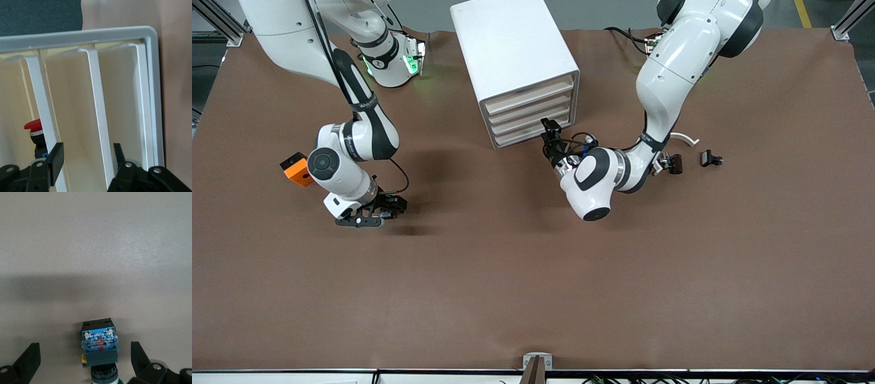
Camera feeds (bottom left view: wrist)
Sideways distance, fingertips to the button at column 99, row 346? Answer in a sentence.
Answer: Measured sideways from the fingers, the position of the button at column 99, row 346 is 0.6 inches right.
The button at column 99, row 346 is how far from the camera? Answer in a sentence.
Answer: In camera coordinates, the button at column 99, row 346 has a depth of 5.7 inches.
